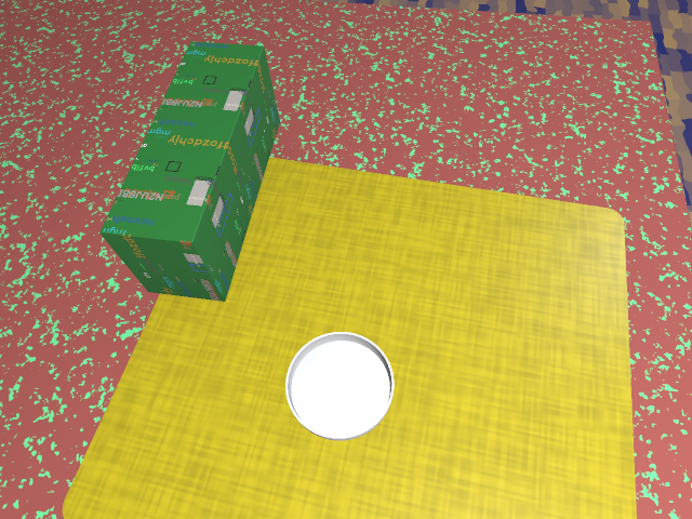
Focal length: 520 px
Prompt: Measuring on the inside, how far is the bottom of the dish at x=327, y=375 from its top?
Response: 1cm.

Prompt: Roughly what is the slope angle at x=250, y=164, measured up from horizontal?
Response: 90 deg.

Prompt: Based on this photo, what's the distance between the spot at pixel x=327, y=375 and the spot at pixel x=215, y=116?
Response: 22cm.

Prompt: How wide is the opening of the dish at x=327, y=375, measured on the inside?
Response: 7cm.

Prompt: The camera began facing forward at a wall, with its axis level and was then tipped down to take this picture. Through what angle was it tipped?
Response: 59 deg.

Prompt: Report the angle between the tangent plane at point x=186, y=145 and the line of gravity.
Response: 90 deg.

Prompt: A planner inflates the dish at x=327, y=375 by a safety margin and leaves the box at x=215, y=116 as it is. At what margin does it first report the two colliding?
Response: 8cm.

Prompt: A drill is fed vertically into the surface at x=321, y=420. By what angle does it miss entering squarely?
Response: 0 deg.

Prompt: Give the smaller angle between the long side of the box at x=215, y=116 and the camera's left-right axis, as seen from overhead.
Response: 81 deg.

